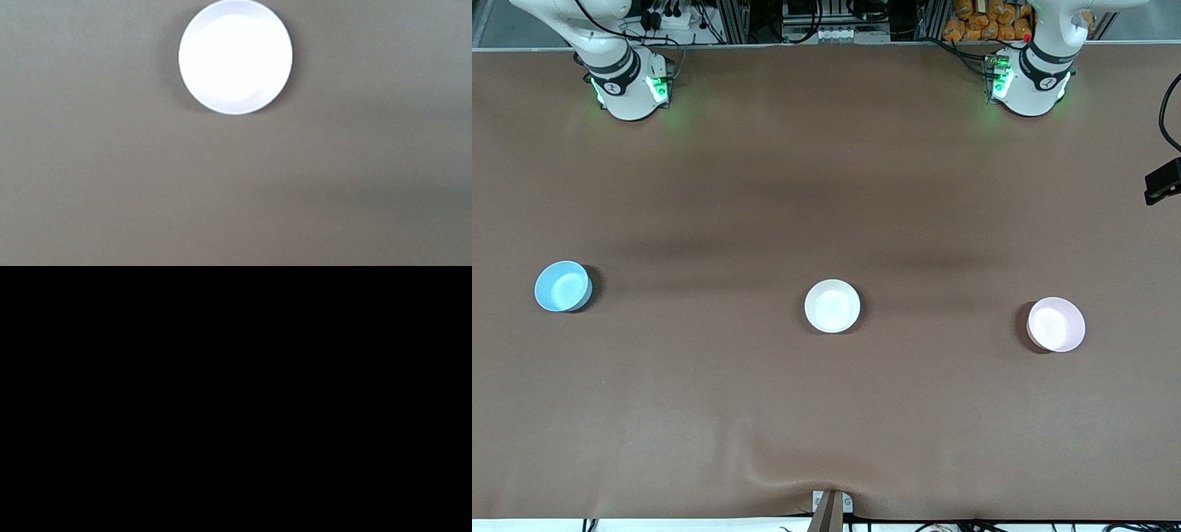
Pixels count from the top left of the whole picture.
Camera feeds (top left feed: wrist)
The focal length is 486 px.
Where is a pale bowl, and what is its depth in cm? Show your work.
Pixel: (235, 56)
Endpoints: (179, 56), (292, 56)
Size in the image = 292 - 179 = 113 px
Real size ≈ 12.3 cm
Depth = focal length · real size / size in the image = 486 · 12.3 / 113 = 52.9 cm
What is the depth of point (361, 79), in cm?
55.4
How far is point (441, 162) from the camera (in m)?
0.57
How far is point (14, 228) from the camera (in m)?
0.62
